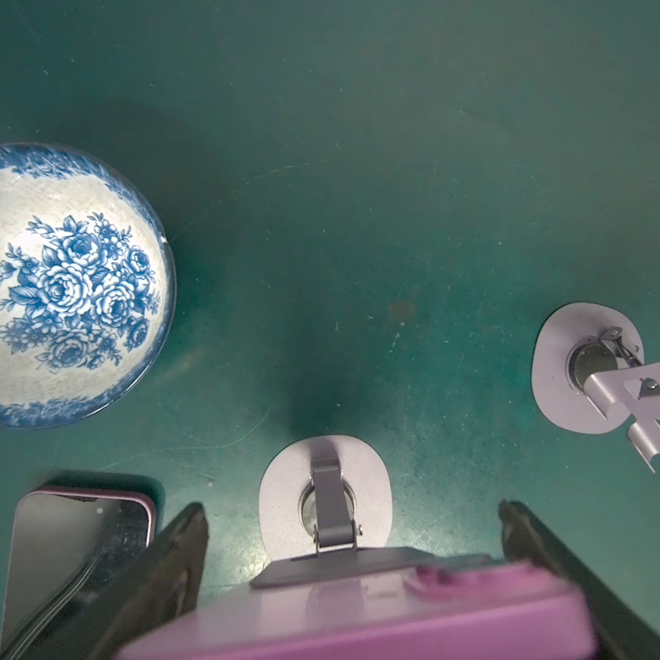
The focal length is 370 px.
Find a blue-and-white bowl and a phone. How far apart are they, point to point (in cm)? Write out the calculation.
Blue-and-white bowl: pixel (30, 273), depth ≈ 19.9 cm
Phone: pixel (81, 530), depth ≈ 20.6 cm
Offset across the image ≈ 13.5 cm
Depth offset = 20.6 - 19.9 = 0.7 cm
Straight-line distance = sqrt(offset across the image^2 + depth offset^2) = sqrt(13.5^2 + 0.7^2) = 13.5 cm
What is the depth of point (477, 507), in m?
0.242
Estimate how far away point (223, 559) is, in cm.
22.2
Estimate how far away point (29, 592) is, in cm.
20.5
